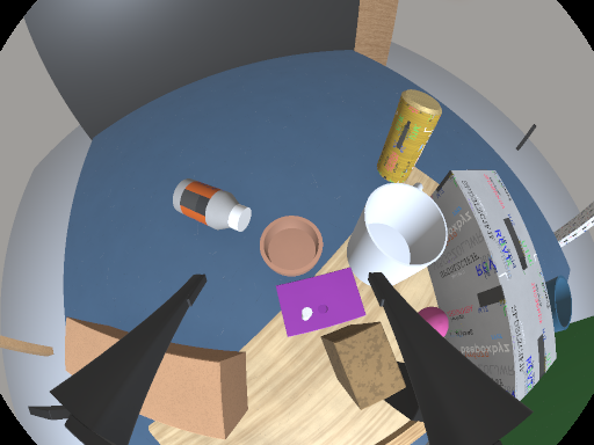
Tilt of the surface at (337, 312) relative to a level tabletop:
0°
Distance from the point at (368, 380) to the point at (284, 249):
17.0 cm
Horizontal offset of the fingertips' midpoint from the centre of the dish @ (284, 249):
6.4 cm
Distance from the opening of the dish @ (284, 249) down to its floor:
1.9 cm
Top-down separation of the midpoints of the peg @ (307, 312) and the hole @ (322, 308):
2.0 cm
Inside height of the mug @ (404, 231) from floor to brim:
7.9 cm
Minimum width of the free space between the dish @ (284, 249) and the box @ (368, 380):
6.9 cm
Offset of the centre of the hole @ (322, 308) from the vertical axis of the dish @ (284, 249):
7.7 cm
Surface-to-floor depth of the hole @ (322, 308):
0.8 cm
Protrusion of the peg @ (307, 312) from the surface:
7.0 cm
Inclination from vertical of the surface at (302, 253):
90°
